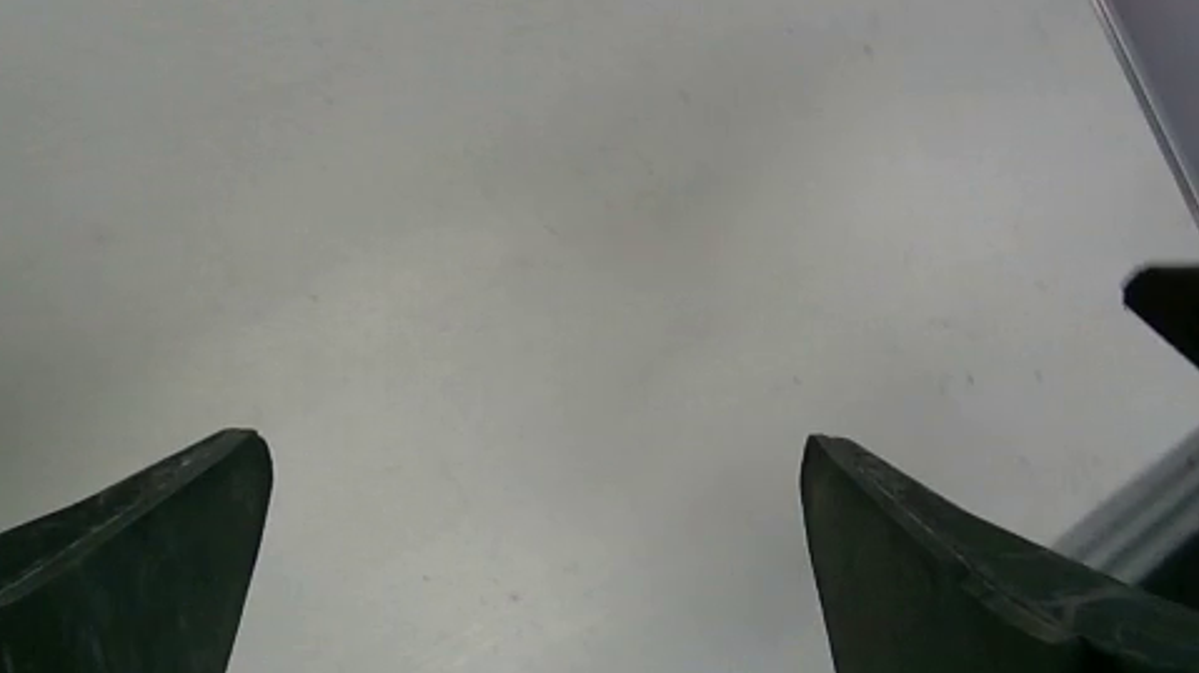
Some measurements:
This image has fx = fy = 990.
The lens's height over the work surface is 428 millimeters.
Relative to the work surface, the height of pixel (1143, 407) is 0 millimeters.
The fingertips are 286 millimeters off the work surface.
